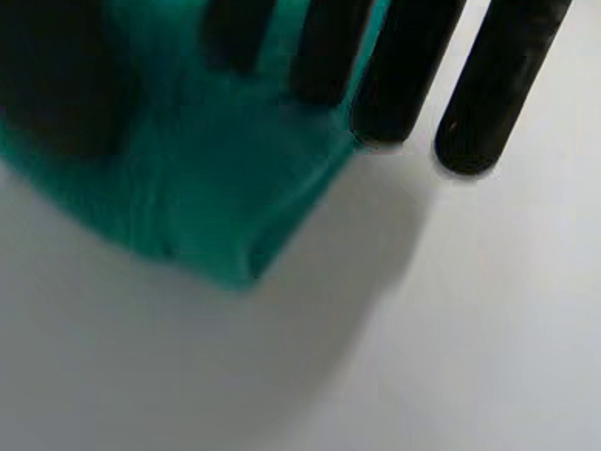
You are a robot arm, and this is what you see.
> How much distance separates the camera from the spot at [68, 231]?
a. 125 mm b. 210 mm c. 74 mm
a.
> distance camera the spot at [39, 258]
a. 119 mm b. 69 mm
a.
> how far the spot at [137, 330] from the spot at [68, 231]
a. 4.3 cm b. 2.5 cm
b.
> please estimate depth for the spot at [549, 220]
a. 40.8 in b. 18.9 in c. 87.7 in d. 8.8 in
d.
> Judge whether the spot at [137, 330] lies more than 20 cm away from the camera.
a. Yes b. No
b.
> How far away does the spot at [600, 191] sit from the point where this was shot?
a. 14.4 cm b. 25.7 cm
b.
